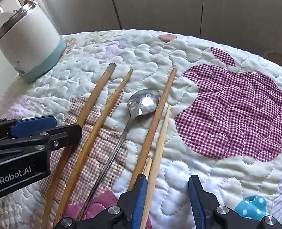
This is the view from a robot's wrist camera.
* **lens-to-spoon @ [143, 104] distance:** 162 mm.
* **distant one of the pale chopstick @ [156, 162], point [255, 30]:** Point [255, 30].
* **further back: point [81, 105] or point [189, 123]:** Point [81, 105].
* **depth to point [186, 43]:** 189 mm.
